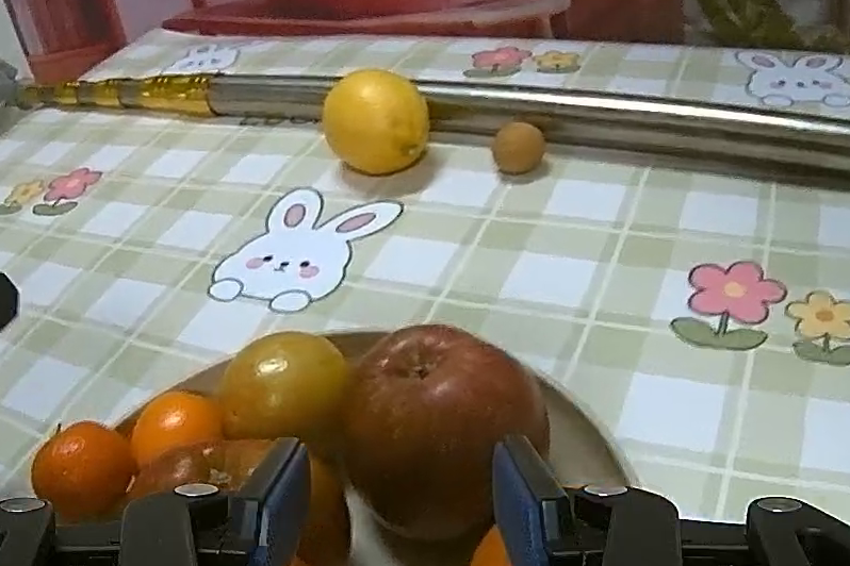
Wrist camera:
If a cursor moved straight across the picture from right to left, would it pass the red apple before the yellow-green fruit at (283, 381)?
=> Yes
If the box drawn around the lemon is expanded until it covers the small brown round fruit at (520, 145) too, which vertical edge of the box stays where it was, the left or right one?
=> Left
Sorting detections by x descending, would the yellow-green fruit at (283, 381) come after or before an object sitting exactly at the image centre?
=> After
